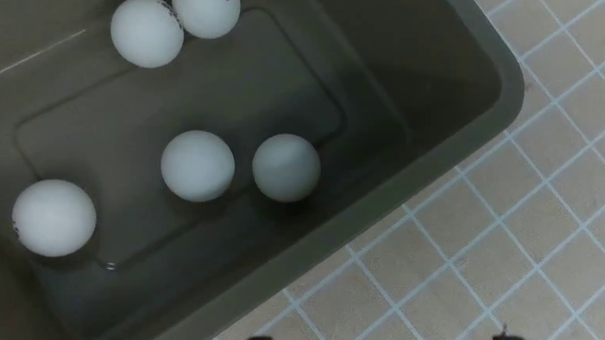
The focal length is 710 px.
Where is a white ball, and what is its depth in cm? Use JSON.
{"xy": [52, 210], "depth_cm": 36.2}
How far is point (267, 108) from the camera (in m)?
0.449
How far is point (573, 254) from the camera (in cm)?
47.7
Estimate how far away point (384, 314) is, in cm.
43.0
